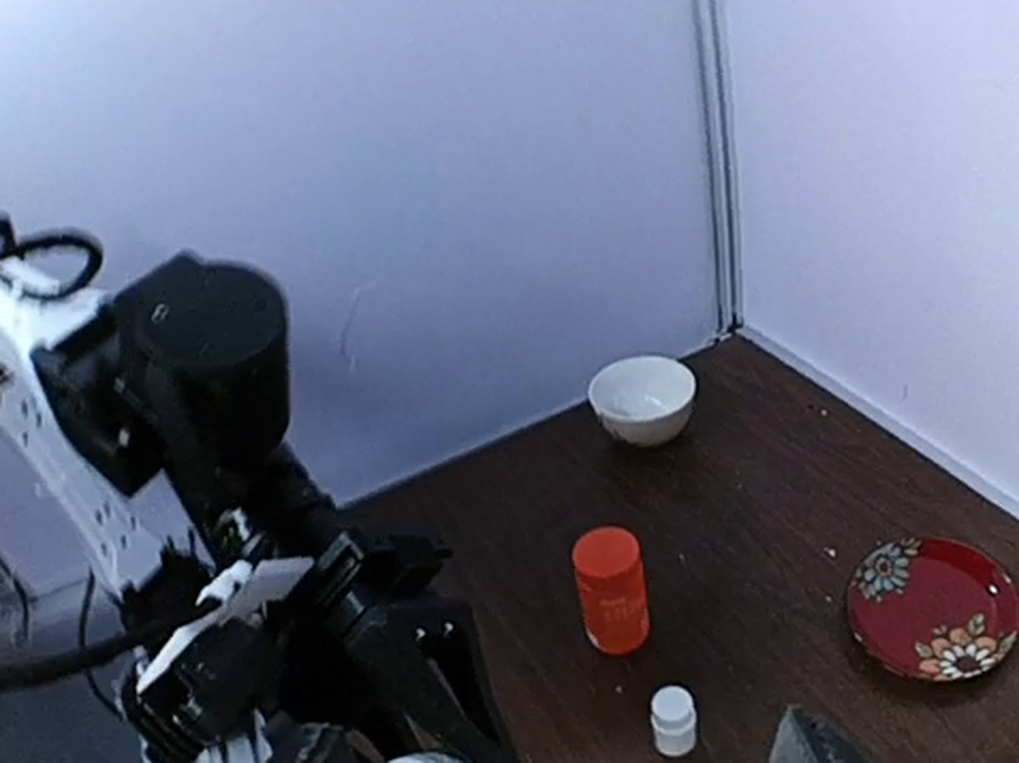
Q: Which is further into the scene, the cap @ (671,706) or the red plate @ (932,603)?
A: the red plate
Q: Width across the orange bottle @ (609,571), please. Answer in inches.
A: 1.9 in
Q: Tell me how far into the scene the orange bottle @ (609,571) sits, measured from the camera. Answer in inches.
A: 20.6 in
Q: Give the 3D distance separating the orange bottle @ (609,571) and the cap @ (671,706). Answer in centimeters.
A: 11.1 cm
